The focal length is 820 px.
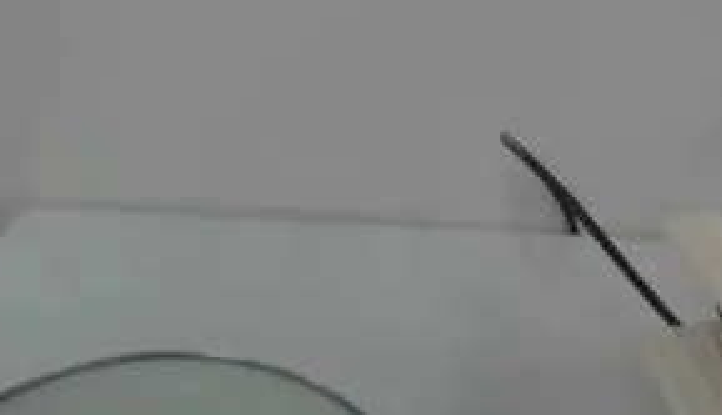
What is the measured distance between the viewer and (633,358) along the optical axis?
54.9 cm

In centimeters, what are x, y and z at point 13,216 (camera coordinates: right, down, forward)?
(-28.0, 0.7, 66.2)

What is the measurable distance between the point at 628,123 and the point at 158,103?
360mm

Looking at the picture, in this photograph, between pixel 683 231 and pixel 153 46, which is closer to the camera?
pixel 683 231

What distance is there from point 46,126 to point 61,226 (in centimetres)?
7.6

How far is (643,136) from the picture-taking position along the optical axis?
649mm

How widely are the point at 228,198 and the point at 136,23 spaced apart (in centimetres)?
15.1

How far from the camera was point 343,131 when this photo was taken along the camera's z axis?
63.9 centimetres

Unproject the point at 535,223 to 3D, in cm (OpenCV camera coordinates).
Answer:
(14.5, 1.4, 68.4)

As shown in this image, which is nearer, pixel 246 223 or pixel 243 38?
pixel 243 38

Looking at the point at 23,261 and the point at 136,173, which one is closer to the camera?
the point at 23,261

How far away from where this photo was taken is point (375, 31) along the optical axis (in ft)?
1.976

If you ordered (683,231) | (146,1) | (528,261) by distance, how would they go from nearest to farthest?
(683,231) → (146,1) → (528,261)

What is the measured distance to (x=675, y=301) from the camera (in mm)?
624

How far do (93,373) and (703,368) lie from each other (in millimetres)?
339

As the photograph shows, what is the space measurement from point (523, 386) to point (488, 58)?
24.3cm

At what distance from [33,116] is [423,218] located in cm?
31.2

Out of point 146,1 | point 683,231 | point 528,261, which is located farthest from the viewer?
point 528,261

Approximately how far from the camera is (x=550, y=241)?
0.671m

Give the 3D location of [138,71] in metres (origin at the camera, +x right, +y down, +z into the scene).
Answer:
(-0.163, -0.099, 0.611)

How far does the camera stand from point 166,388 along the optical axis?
0.478 meters

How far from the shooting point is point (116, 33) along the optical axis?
23.54 inches

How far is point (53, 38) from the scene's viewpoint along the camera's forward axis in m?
0.598
